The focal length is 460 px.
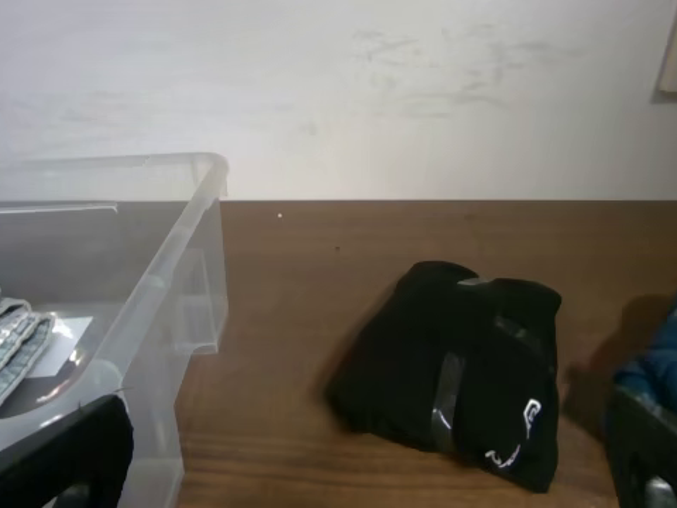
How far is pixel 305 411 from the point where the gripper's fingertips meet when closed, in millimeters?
235

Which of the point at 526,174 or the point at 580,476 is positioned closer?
the point at 580,476

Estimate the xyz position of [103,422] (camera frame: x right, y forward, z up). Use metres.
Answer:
(-0.041, 0.081, -0.030)

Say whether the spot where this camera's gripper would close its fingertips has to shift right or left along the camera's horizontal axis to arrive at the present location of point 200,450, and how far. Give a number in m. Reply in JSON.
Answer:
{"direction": "left", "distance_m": 0.089}

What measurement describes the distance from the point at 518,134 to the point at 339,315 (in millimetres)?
354

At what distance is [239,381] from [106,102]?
44.0cm

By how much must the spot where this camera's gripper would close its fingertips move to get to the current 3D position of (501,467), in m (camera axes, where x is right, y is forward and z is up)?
(0.089, 0.156, -0.084)

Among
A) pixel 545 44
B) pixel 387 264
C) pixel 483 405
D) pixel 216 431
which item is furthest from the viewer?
pixel 545 44

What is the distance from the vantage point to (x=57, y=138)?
2.024ft

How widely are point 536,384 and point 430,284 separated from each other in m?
0.11

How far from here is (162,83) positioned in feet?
1.88

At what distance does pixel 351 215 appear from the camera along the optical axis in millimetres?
593

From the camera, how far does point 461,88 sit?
21.93 inches

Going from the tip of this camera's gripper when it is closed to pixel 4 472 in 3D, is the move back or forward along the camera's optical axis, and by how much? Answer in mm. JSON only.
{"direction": "back", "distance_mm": 31}

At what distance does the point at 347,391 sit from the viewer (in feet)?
0.96

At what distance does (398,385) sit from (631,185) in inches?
20.33

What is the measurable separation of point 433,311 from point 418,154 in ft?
1.08

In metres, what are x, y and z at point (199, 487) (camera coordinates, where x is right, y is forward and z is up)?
(-0.082, 0.270, -0.137)

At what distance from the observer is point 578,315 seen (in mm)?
400

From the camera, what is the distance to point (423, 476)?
270 mm

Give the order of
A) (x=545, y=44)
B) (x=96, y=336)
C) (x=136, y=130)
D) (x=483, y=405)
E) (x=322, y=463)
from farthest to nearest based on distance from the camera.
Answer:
1. (x=136, y=130)
2. (x=545, y=44)
3. (x=96, y=336)
4. (x=322, y=463)
5. (x=483, y=405)

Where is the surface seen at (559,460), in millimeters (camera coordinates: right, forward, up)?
(135, 275, -126)

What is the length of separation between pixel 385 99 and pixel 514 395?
16.26 inches

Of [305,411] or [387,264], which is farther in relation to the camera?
[387,264]

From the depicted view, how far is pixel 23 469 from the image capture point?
6.6 cm

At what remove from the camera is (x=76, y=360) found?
35.6cm

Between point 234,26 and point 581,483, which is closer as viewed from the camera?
point 581,483
